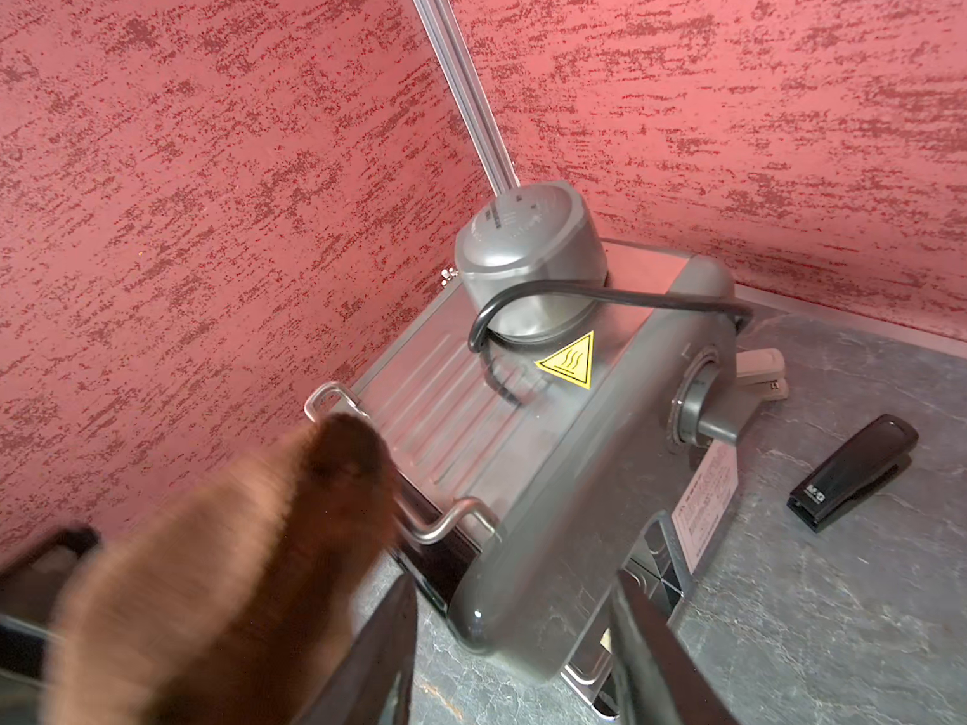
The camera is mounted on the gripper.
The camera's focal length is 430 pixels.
Q1. Am I, at my fingertips, closer than 70 centimetres to the black stapler?
A1. Yes.

Q2. Please find the distance between the yellow warning sticker seen at <566, 363> and the gripper's fingertips. Use centimetres. Use a full sentence.
A2. The yellow warning sticker seen at <566, 363> lies roughly 12.5 centimetres from the fingertips.

